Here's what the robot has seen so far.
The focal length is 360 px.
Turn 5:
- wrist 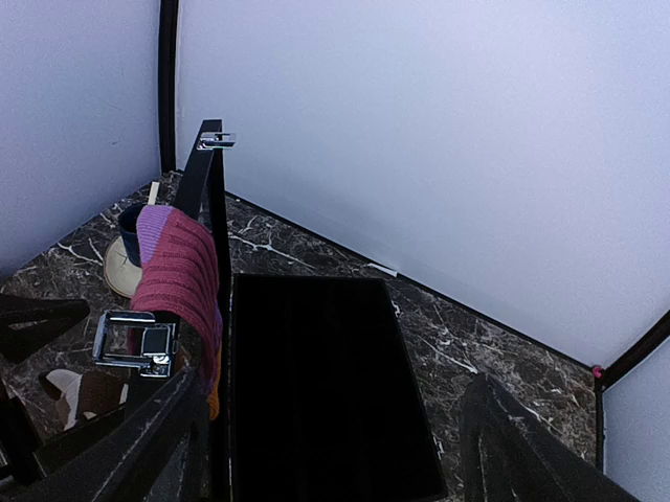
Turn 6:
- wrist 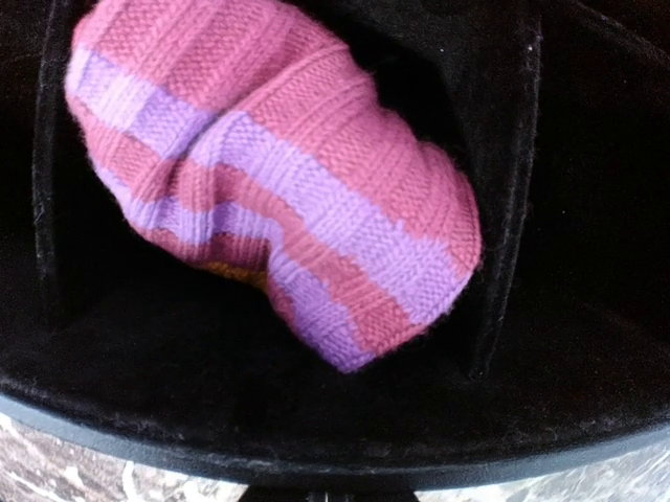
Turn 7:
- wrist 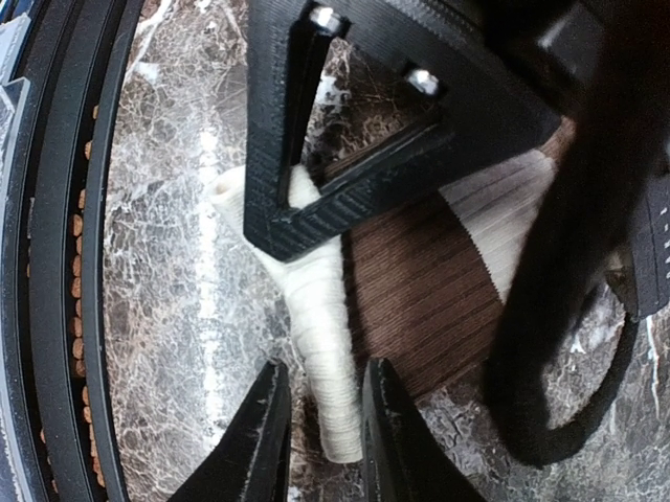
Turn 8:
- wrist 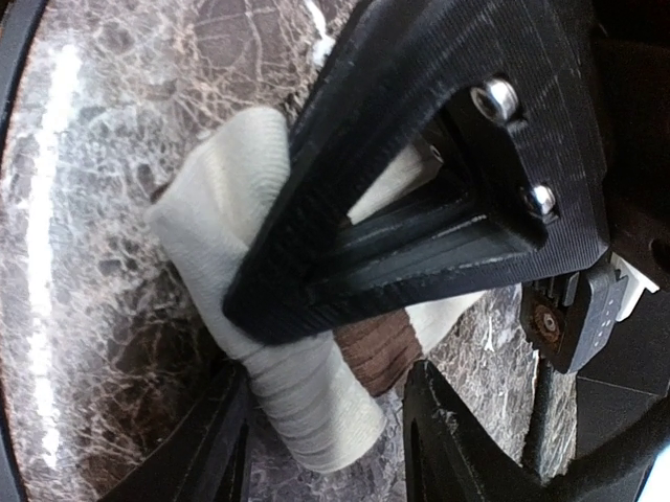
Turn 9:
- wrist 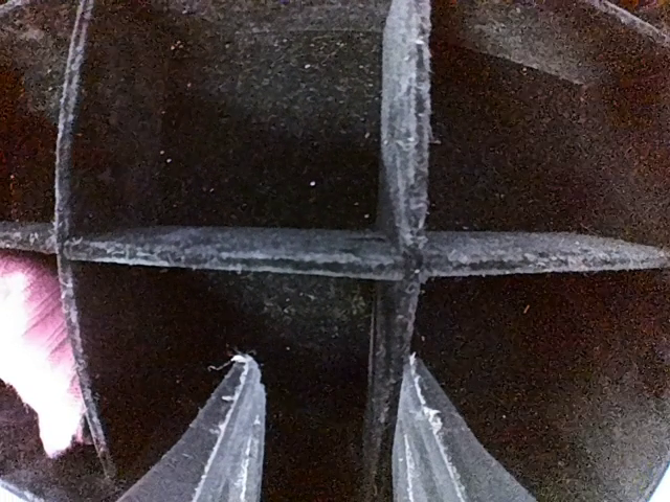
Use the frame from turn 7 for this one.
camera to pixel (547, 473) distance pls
Somewhere near 10.8 cm.
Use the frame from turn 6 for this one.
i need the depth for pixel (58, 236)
About 5.7 cm.
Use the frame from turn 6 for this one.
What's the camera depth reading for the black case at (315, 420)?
Maybe 5.1 cm.
